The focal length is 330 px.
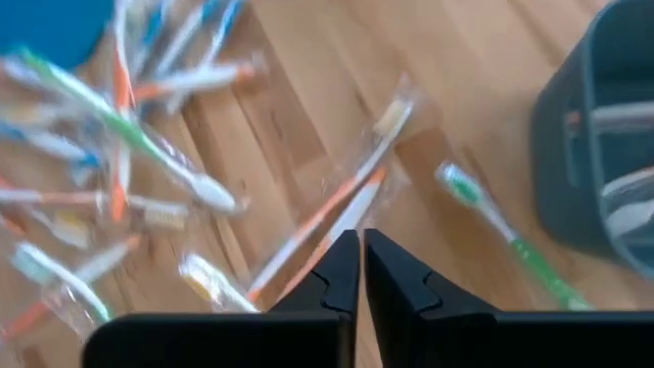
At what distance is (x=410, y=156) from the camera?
0.241 meters

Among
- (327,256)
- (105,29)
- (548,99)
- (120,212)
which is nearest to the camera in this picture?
(327,256)

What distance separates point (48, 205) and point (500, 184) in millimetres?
325

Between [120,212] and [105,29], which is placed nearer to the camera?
[120,212]

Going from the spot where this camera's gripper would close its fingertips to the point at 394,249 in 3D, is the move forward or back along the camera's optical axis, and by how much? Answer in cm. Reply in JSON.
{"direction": "back", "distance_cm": 2.2}

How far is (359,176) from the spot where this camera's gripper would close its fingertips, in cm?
13.1

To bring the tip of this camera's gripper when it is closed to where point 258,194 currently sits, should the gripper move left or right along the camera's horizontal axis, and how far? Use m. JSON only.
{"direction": "left", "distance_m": 0.066}

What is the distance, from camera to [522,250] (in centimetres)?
22.2

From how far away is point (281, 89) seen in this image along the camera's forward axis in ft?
0.838

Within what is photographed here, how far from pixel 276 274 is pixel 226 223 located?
5.3 cm

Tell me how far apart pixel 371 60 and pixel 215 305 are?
8.32 inches

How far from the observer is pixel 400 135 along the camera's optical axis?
0.244m

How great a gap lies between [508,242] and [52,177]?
34.0 cm

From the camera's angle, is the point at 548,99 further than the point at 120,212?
No

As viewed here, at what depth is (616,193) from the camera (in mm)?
214

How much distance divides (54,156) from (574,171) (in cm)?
35.4

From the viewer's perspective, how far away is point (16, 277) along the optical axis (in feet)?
0.804

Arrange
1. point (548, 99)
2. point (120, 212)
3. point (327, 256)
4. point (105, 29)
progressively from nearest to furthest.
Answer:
point (327, 256), point (548, 99), point (120, 212), point (105, 29)

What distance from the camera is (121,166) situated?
0.233 metres

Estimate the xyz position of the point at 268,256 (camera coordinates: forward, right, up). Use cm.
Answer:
(23.6, -4.6, -5.1)

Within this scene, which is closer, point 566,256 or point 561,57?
point 566,256

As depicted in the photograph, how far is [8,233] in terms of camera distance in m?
0.248

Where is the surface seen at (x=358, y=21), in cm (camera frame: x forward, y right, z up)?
(26.0, 1.9, 12.7)

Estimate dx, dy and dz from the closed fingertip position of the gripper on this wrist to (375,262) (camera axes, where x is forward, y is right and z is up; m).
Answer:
(-0.026, 0.000, -0.001)

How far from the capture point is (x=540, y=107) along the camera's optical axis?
0.223 m

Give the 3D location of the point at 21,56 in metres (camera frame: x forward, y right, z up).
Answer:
(0.233, -0.221, 0.090)

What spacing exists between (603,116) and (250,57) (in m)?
0.252
